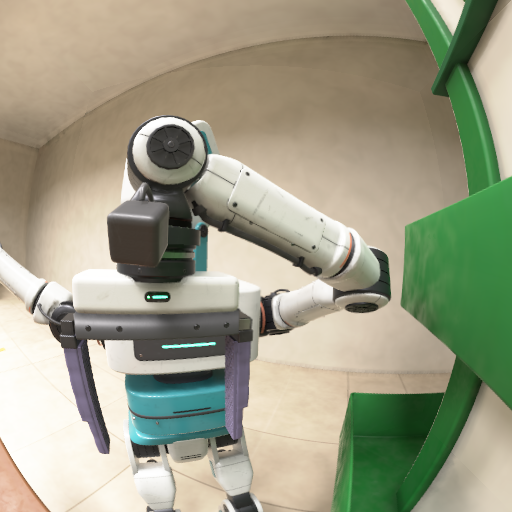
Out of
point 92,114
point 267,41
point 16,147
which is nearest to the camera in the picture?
point 267,41

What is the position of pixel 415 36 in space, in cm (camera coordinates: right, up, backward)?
(222.2, 305.8, -183.7)

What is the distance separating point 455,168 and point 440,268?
9.042 ft

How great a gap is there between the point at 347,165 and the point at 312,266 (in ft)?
8.213

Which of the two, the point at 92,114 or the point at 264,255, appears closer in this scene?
the point at 264,255

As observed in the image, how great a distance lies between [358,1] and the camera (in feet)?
5.149

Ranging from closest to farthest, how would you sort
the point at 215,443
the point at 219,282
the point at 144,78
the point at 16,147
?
the point at 219,282 < the point at 215,443 < the point at 144,78 < the point at 16,147

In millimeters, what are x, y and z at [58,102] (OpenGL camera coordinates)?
(-4331, 3366, -3285)

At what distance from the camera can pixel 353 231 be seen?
26.1 centimetres

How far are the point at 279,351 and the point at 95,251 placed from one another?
351.9 centimetres

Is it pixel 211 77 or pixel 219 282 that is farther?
pixel 211 77

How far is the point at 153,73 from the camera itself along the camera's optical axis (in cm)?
319.8

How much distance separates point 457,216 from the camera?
0.713 feet

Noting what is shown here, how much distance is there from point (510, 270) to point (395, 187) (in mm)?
2536

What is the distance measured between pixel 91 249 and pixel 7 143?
5.583 meters

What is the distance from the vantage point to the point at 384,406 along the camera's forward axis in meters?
0.680

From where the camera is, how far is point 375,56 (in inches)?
84.43

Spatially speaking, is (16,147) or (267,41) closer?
(267,41)

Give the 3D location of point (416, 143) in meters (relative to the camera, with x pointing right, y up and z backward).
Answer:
(1.781, 1.248, -2.079)

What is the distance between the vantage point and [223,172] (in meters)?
0.181

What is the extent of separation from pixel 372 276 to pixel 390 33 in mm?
3923

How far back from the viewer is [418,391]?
1.734 m

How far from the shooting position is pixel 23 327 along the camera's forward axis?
2369 mm
